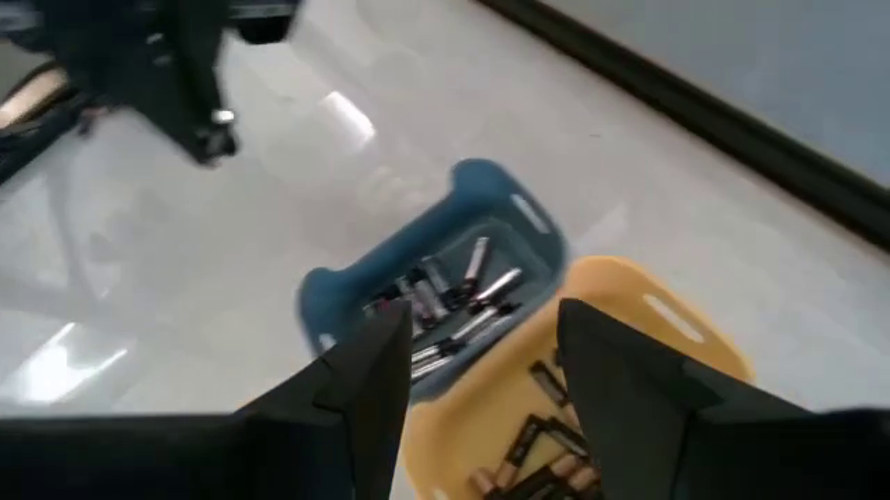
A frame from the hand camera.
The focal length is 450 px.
Assuming the blue tray near (490, 209) stays put, should the orange tray near (462, 428) be carried down or up in the picture to reach it? up
Does a move to the right take the gripper away from the blue tray near (490, 209)? No.
